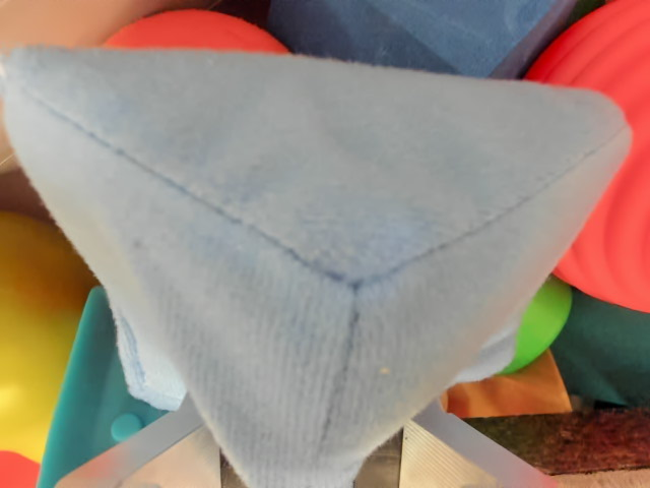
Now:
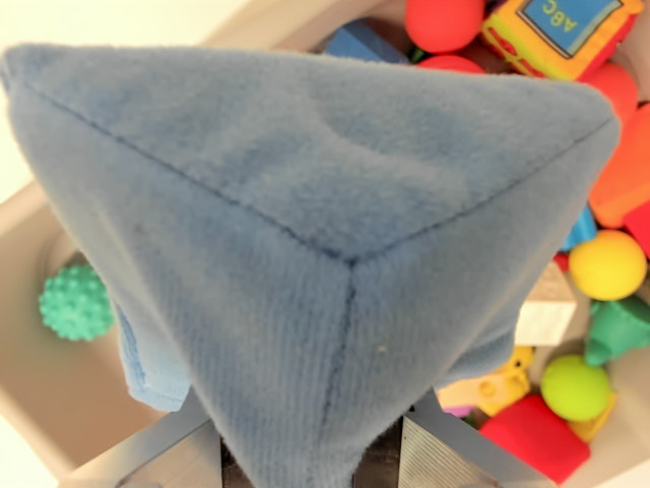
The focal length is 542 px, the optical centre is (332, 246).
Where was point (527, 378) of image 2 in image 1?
out of view
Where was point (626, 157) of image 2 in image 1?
out of view
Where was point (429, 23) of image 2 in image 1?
out of view
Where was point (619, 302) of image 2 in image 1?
out of view
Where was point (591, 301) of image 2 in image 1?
out of view
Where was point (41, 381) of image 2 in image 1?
out of view
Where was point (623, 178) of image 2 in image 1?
out of view
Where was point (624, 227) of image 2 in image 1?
out of view
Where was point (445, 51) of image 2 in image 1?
out of view
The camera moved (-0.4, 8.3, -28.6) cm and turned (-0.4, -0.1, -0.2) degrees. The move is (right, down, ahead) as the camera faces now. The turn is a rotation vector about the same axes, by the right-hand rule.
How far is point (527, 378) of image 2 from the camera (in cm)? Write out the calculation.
In image 1: out of view, so can't triangulate
Depth ≈ 54.0 cm
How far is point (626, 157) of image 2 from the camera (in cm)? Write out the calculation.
In image 1: out of view, so can't triangulate
Depth ≈ 43.4 cm
